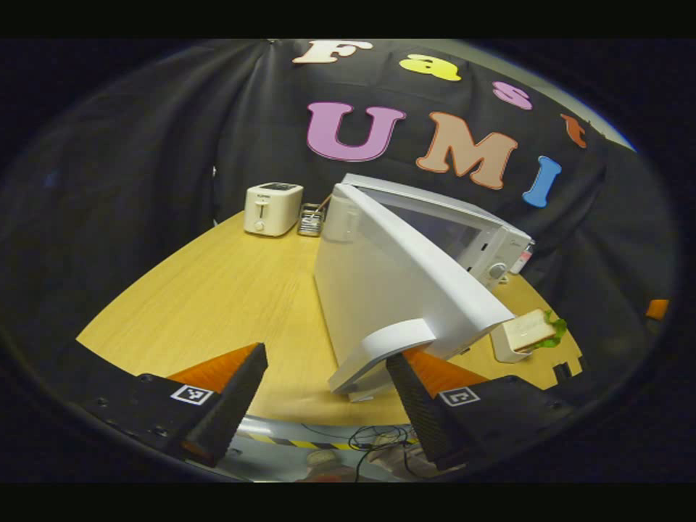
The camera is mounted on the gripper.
distance from camera to the toaster at pixel <272, 209>	58.4 cm
point <250, 300> vs point <441, 311> farther	point <250, 300>
point <375, 119> rearward offset from point <344, 232>	31.0 cm
farther from camera (point <477, 123> vs point <491, 275>)	point <477, 123>
Euclidean distance point <344, 232> to the toaster at pixel <272, 209>	35.6 cm
viewer distance to point <148, 228>	47.9 cm
point <250, 300> / point <375, 119> distance	70.3 cm
Euclidean distance point <441, 311> to point <491, 275>	43.6 cm
